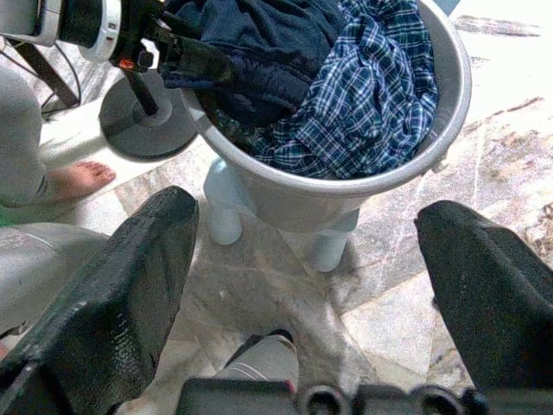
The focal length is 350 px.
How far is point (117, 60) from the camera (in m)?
0.285
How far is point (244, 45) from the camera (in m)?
0.361
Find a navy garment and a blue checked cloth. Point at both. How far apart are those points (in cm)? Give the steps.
Navy garment: pixel (277, 42), depth ≈ 36.8 cm
Blue checked cloth: pixel (361, 121), depth ≈ 39.3 cm
Difference across the image ≈ 12.3 cm
Depth difference = 39.3 − 36.8 = 2.5 cm
Distance = √(difference across the image² + depth difference²) = √(12.3² + 2.5²) = 12.6 cm
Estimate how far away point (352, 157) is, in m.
0.415
